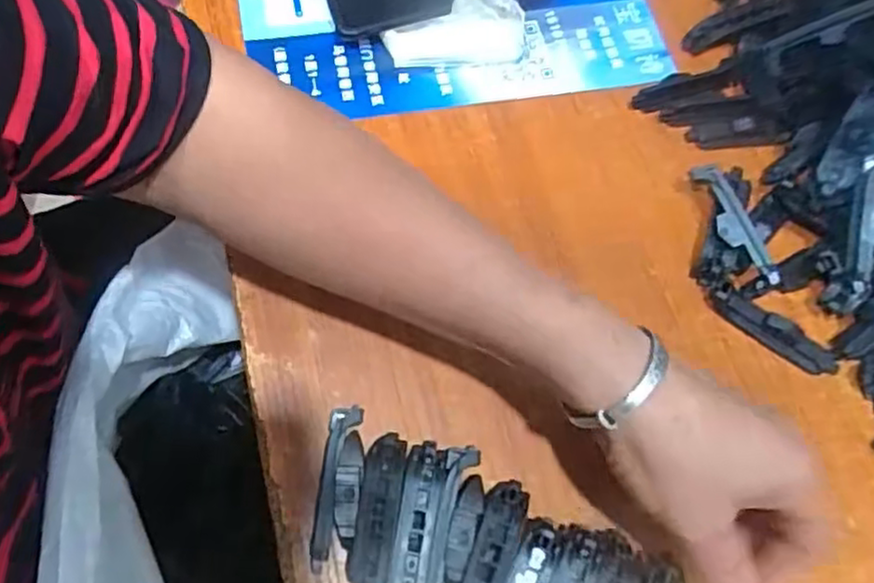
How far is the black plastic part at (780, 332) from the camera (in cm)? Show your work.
Opposite edges: (710, 292), (836, 370)
True size ~ 8.3 cm
Apparent size = sqrt((836 - 710)**2 + (370 - 292)**2) = 148 px
Focal length ~ 690 px
Depth = focal length * true size / apparent size = 690 * 8.3 / 148 = 38.7 cm
